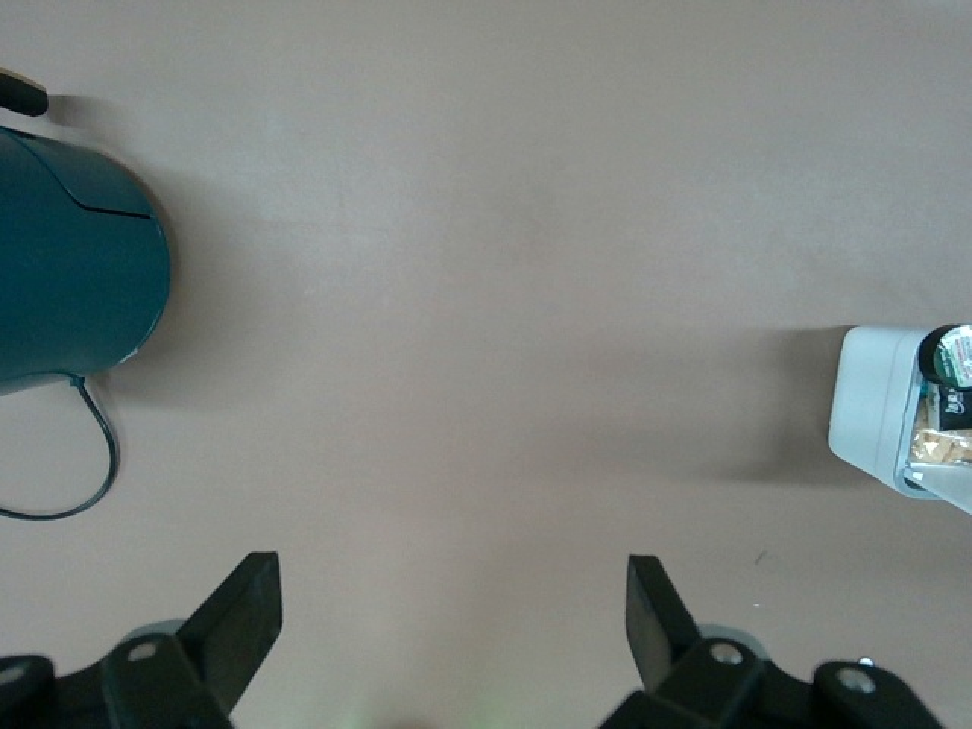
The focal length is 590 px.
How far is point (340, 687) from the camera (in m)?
0.671
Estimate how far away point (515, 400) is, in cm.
62.0
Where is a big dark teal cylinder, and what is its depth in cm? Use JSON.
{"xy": [82, 239], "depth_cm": 46.6}
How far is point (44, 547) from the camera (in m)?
0.645
